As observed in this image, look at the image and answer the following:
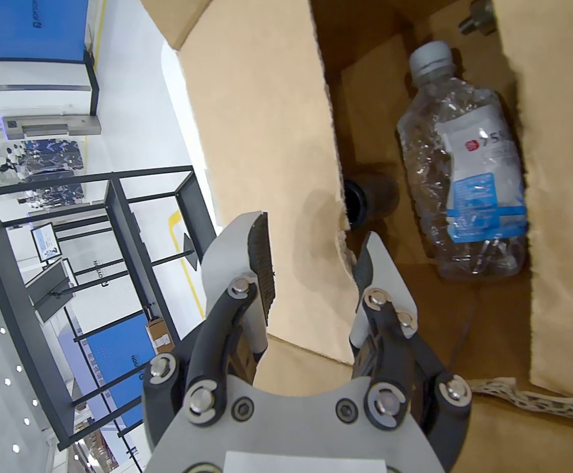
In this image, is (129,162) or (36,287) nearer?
(36,287)

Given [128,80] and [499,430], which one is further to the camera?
[128,80]

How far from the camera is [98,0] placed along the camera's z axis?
2.329 metres

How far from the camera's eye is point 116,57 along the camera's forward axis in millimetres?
2375

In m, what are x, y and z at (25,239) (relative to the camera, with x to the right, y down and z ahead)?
(-3.711, 0.045, 3.331)

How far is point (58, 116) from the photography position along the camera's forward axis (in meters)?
3.181

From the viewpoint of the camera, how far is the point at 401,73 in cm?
21.8

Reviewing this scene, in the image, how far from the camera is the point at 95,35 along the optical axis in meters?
2.655

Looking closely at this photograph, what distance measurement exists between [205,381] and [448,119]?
225mm

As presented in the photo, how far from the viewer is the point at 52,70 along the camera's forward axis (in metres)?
2.779

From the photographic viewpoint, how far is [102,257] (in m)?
3.306

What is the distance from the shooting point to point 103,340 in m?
3.113

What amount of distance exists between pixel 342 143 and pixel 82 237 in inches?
157.12

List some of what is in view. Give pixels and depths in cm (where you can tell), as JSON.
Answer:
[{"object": "clear water bottle", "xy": [465, 184]}, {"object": "dark cylinder", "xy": [374, 198], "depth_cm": 20.9}]

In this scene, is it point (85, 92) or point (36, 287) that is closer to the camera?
point (36, 287)

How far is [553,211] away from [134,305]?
415.9cm

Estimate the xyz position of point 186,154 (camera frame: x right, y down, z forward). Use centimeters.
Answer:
(-75.6, -62.0, 186.0)

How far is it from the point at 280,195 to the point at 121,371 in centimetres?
418.0
